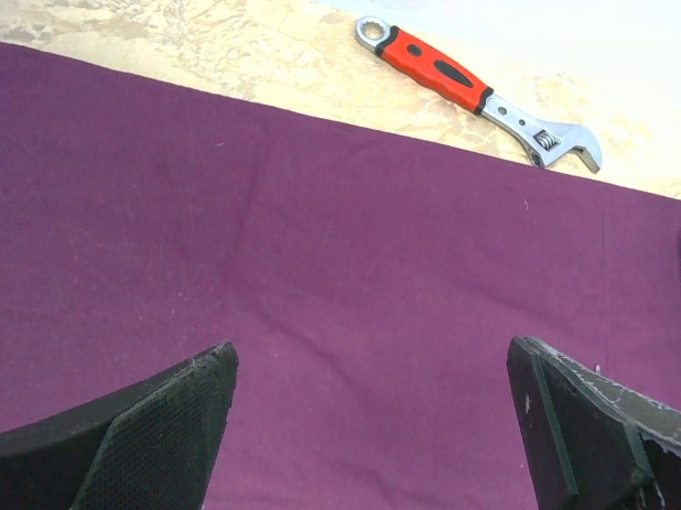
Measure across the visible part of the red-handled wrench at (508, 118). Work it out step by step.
Real size ≈ 24.9 cm
Endpoints: (357, 38), (599, 167)
Size in pixels = √((599 - 357)² + (167 - 38)²) = 274 px
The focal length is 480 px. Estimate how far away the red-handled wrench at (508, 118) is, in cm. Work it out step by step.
Distance = focal length × real size / size in pixels = 480 × 24.9 / 274 = 43.6 cm
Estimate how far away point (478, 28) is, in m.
0.45
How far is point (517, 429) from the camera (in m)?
0.36
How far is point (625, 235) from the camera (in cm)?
42.7
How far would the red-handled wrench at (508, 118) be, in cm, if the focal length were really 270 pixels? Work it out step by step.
Distance = focal length × real size / size in pixels = 270 × 24.9 / 274 = 24.5 cm
